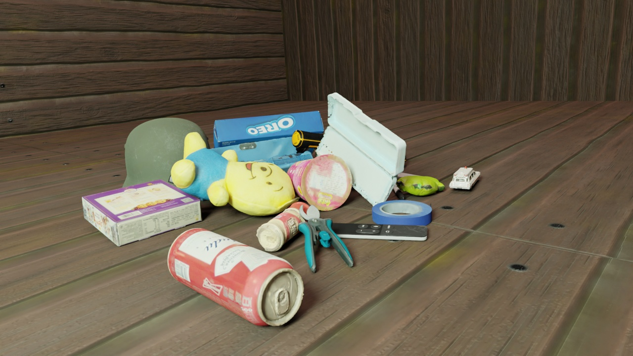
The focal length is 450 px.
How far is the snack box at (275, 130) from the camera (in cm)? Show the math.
Edge pixels: (212, 135), (322, 121)
True span ≈ 25.9 cm
Span in the image = √((322 - 212)² + (135 - 121)²) = 111 px
Depth = focal length × true span / span in the image = 450 × 25.9 / 111 = 105.0 cm
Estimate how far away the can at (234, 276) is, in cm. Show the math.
Edge pixels: (172, 243), (300, 307)
True span ≈ 15.2 cm
Span in the image = √((300 - 172)² + (307 - 243)²) = 143 px
Depth = focal length × true span / span in the image = 450 × 15.2 / 143 = 47.8 cm
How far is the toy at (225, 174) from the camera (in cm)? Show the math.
Edge pixels: (183, 153), (297, 200)
True span ≈ 21.2 cm
Span in the image = √((297 - 183)² + (200 - 153)²) = 123 px
Depth = focal length × true span / span in the image = 450 × 21.2 / 123 = 77.6 cm
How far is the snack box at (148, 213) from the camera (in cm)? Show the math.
Edge pixels: (90, 223), (198, 199)
True span ≈ 18.5 cm
Span in the image = √((198 - 90)² + (223 - 199)²) = 111 px
Depth = focal length × true span / span in the image = 450 × 18.5 / 111 = 75.0 cm
